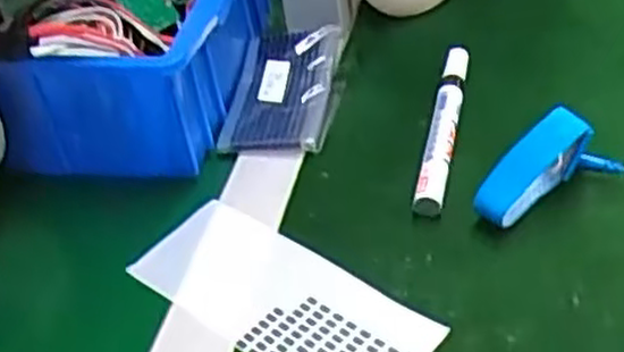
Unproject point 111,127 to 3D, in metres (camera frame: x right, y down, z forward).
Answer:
(-0.112, -0.027, 0.475)

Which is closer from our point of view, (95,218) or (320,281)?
(320,281)

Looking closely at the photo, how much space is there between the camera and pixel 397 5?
606 millimetres

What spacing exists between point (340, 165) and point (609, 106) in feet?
0.52

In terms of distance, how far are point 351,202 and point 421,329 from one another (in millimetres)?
98

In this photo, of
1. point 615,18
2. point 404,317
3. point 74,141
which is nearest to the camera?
point 404,317

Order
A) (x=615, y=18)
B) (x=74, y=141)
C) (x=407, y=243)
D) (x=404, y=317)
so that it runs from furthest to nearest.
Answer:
(x=615, y=18) > (x=74, y=141) > (x=407, y=243) > (x=404, y=317)

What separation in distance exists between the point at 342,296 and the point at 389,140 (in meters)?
0.12

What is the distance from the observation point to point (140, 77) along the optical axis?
44.3cm

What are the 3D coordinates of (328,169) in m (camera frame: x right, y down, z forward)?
(0.009, -0.004, 0.480)

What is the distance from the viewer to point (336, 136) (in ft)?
1.62

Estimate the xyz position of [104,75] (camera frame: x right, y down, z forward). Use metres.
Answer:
(-0.109, -0.053, 0.447)

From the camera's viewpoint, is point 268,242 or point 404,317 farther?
point 268,242

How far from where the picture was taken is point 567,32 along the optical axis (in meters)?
0.54

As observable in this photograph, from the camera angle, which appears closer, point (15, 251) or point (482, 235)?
point (482, 235)

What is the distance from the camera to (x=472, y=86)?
0.51m

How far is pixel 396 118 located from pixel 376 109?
0.046 ft

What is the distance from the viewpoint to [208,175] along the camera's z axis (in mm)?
500

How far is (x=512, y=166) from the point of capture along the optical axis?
0.41 m

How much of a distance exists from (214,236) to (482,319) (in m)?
0.15

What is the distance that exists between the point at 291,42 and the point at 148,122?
0.13 meters

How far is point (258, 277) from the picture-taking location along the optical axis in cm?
41.6

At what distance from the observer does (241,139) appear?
1.690 ft
